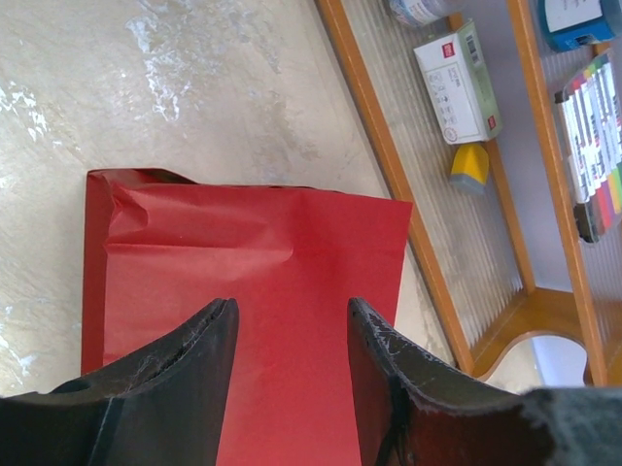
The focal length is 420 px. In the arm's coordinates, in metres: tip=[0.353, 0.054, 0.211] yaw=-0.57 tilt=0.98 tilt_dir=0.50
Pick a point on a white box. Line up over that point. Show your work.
White box: at (450, 57)
Going straight down, the gripper lands at: (176, 272)
Error right in the image ≈ 0.268 m
Error up in the image ≈ 0.193 m
Image right, in the arm's axes = (cos(yaw), sin(yaw)) = (cos(-0.57), sin(-0.57)) = (0.842, -0.540)
Image up, in the arm's axes = (-sin(yaw), cos(yaw)) = (0.540, 0.842)
Move = error right × image right + error up × image up = 0.268 × (0.842, -0.540) + 0.193 × (0.540, 0.842) = (0.330, 0.018) m
Goal = tip + move = (0.353, 0.054) + (0.330, 0.018) = (0.683, 0.072) m
Distance to move = √(0.330² + 0.018²) = 0.330 m
Lined up to begin with (within 0.02 m)? 0.330 ≥ 0.02, so no
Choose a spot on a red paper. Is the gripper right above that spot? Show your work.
Red paper: at (290, 249)
Going straight down, the gripper lands at: (176, 272)
Error right in the image ≈ 0.076 m
Error up in the image ≈ 0.012 m
Image right, in the arm's axes = (cos(yaw), sin(yaw)) = (cos(-0.57), sin(-0.57)) = (0.842, -0.540)
Image up, in the arm's axes = (-sin(yaw), cos(yaw)) = (0.540, 0.842)
Move = error right × image right + error up × image up = 0.076 × (0.842, -0.540) + 0.012 × (0.540, 0.842) = (0.070, -0.031) m
Goal = tip + move = (0.353, 0.054) + (0.070, -0.031) = (0.423, 0.023) m
Distance to move = √(0.070² + (-0.031)²) = 0.077 m
Lined up (within 0.02 m)? 0.077 ≥ 0.02, so no
